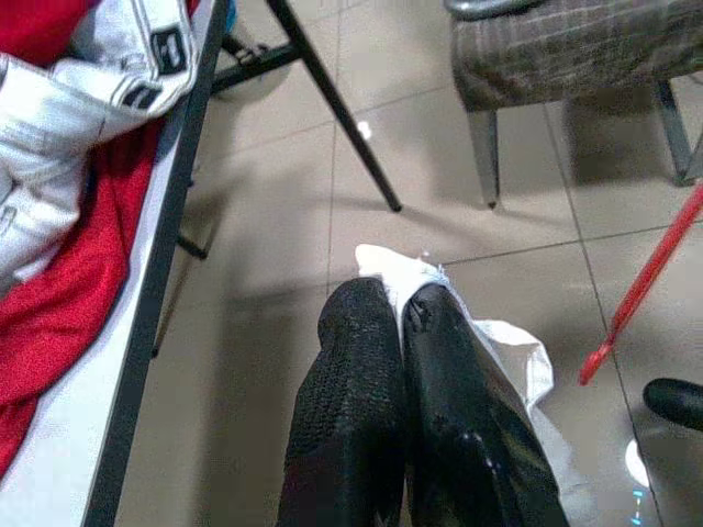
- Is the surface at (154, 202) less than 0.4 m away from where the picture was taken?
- Yes.
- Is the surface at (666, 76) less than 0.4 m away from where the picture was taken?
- No.
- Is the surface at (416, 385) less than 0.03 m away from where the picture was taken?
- No.
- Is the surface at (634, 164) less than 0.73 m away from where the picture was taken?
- No.
